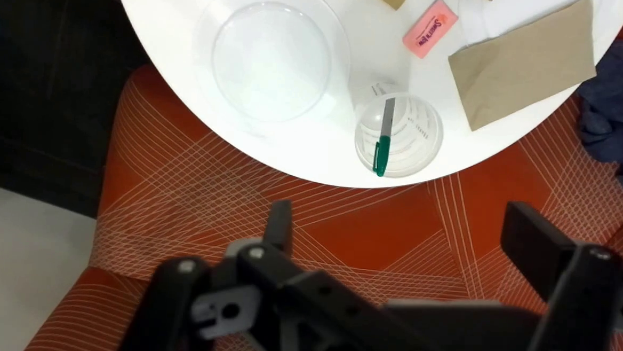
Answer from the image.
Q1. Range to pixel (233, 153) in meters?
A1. 0.814

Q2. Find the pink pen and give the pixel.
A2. not found

